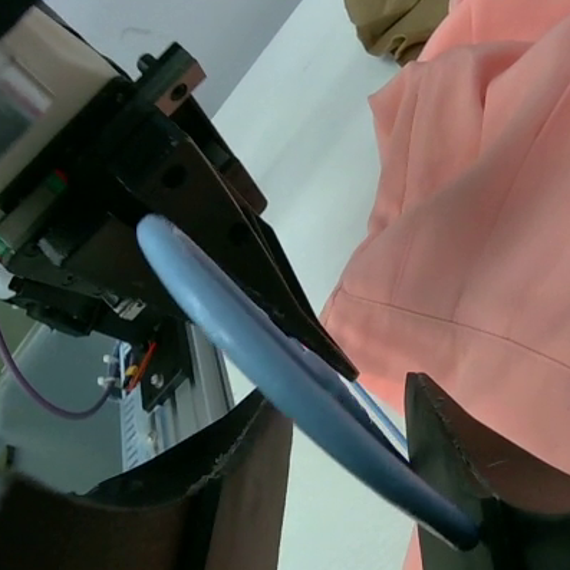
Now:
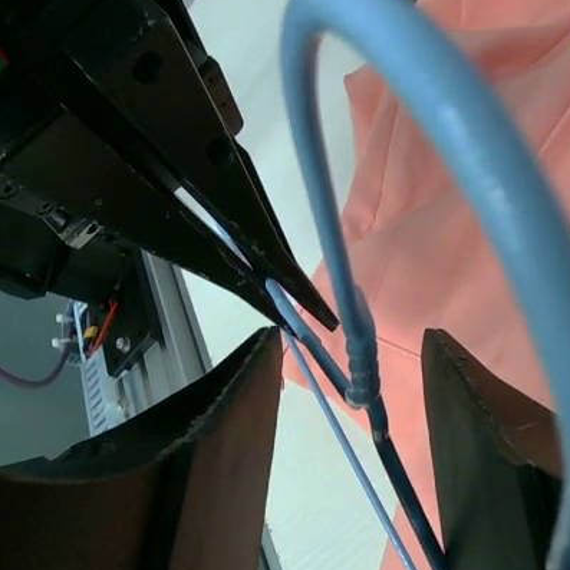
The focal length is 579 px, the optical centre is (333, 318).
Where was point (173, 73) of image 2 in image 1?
moved
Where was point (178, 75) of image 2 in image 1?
moved
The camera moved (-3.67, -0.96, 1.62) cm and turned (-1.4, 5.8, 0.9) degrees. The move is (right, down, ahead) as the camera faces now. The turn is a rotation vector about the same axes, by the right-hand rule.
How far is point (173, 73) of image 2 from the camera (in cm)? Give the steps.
Same point in image 1: it moved, so can't triangulate
Depth: about 14.4 cm
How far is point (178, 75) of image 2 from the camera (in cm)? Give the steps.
Same point in image 1: it moved, so can't triangulate
Depth: about 14.5 cm
